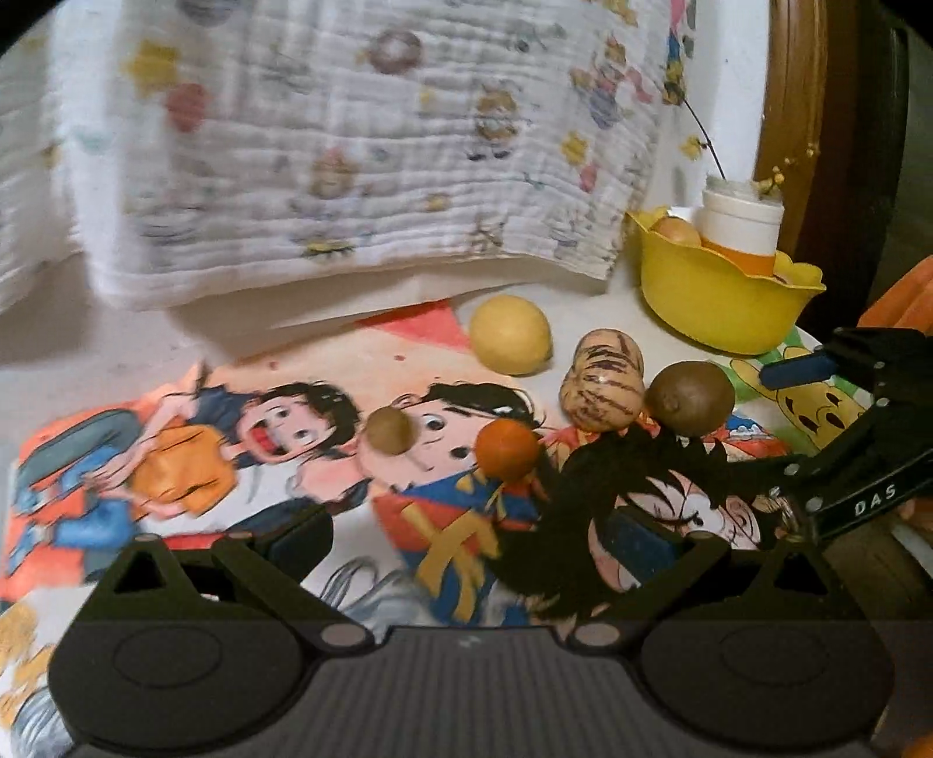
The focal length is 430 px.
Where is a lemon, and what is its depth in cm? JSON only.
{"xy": [510, 333], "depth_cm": 28.8}
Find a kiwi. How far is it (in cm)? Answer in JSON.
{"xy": [691, 398], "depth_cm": 24.7}
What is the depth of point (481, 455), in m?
0.223
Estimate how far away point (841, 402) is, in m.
0.316
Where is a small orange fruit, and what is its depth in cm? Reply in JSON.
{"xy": [507, 448], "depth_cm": 21.9}
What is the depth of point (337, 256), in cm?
24.7
